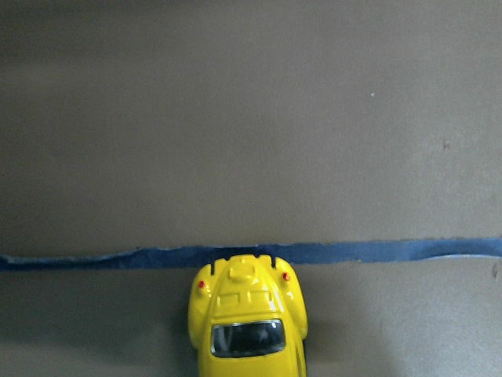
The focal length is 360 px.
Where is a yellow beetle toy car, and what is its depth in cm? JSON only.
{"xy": [248, 326], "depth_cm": 12.8}
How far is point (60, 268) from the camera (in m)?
0.157
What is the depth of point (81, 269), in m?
0.157
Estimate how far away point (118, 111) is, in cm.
14.3
